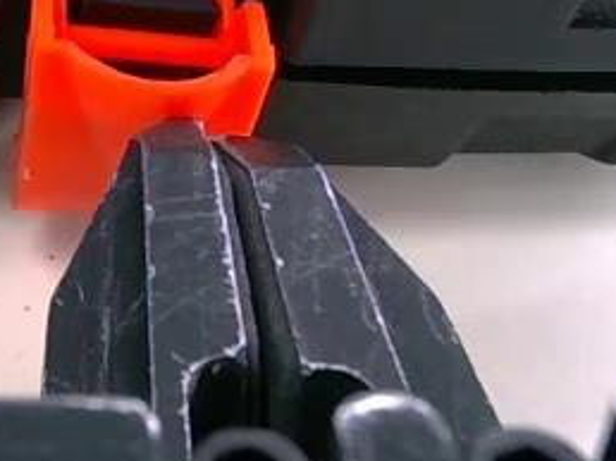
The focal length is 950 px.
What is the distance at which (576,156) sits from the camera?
0.586 feet

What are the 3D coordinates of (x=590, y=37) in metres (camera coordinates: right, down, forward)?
(0.038, -0.027, 0.134)

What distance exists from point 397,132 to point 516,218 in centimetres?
3.1

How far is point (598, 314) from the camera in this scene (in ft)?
0.528

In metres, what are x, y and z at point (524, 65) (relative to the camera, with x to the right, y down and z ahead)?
(0.029, -0.023, 0.135)

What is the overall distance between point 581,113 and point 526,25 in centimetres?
3.2

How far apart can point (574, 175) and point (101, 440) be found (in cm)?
13.8

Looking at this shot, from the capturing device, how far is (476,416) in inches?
2.54

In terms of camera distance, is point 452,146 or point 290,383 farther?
point 452,146

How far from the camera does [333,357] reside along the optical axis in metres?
0.065

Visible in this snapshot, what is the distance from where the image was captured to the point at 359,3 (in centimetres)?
11.6

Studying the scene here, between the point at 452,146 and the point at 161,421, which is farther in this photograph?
the point at 452,146

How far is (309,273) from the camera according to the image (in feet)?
0.235

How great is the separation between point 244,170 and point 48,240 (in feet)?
0.179

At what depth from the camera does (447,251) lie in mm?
156

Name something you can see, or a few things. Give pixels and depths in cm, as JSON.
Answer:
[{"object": "orange latch", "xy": [111, 72], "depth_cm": 10.1}]

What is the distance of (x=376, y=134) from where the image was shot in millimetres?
145
